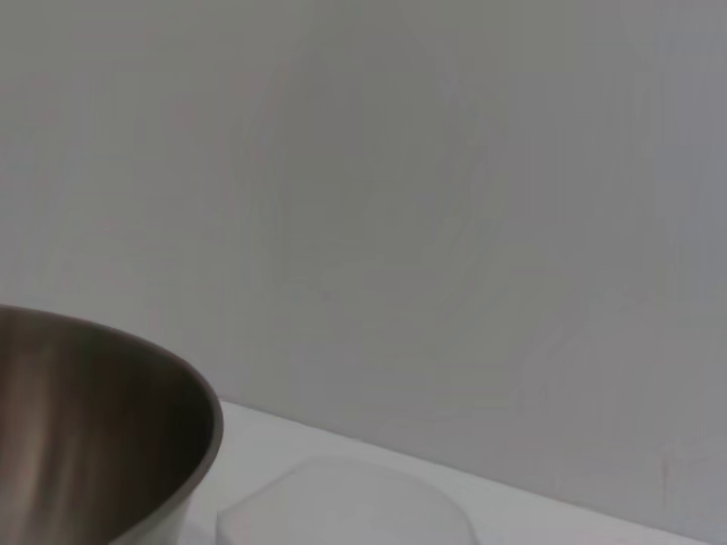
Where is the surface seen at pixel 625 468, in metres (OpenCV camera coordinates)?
(0.139, 0.106, 0.379)

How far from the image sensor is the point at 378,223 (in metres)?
0.39

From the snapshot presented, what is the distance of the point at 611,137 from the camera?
342mm

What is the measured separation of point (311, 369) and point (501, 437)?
0.404 ft

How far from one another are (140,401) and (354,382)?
0.615ft

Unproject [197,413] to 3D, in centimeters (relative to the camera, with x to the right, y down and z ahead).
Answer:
(-5.7, 4.6, 22.6)

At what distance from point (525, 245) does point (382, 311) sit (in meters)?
0.09

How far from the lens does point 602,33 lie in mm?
333

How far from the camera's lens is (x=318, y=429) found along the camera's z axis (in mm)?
443

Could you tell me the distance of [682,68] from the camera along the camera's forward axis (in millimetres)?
325

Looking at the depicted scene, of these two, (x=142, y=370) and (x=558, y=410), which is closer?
(x=142, y=370)

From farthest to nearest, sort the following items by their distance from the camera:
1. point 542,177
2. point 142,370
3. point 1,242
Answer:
point 1,242 → point 542,177 → point 142,370

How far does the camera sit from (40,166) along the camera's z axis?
0.47 m

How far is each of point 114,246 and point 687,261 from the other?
351 mm

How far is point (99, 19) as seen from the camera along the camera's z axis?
0.43 metres

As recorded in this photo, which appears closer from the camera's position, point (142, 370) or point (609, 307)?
point (142, 370)

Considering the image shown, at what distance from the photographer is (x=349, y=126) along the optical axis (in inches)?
15.23

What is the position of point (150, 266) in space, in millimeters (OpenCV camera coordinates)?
(-146, -5, 458)

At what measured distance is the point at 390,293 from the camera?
0.40 metres

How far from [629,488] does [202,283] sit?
11.12 inches

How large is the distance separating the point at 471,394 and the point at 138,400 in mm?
206

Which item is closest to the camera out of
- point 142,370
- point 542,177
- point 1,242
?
point 142,370
